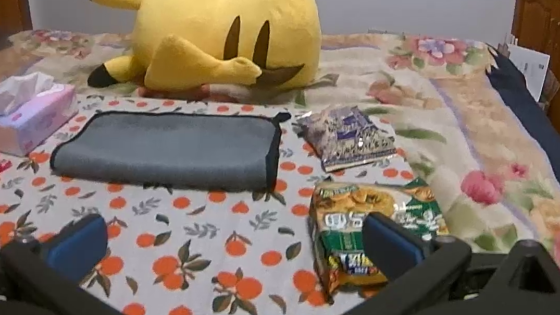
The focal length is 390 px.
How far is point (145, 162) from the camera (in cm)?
47.9
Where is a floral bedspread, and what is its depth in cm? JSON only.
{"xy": [189, 255], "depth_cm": 37.0}
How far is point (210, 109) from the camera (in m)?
0.664
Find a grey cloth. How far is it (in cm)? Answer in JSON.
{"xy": [172, 149], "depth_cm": 52.2}
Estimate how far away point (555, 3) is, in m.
1.132
